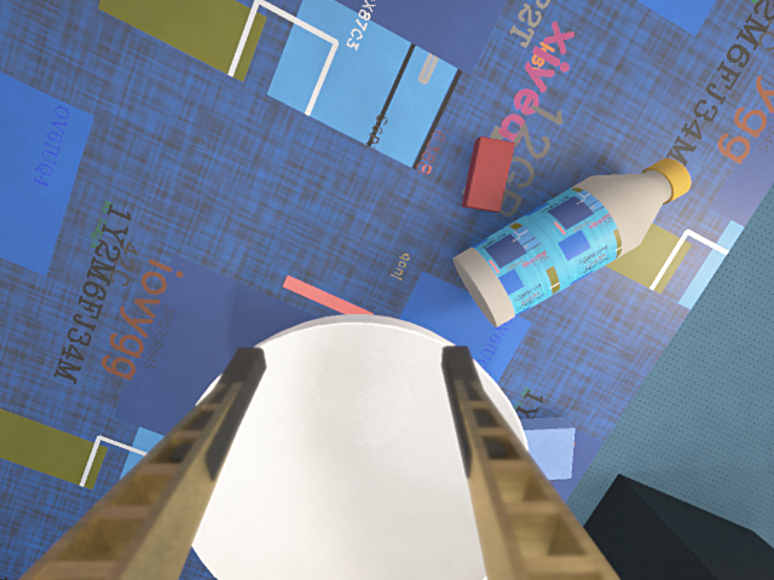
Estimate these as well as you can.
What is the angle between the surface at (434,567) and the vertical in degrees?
12
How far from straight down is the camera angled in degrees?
12
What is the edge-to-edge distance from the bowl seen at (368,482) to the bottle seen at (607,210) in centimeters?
4
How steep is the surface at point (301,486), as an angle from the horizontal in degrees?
49
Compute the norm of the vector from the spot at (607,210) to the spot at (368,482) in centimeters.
29
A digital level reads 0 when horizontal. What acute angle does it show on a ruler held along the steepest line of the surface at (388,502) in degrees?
51
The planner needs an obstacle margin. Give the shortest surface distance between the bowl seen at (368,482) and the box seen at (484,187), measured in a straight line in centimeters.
10
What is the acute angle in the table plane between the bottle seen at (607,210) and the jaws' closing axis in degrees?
31
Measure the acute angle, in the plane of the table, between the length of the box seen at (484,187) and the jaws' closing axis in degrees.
80
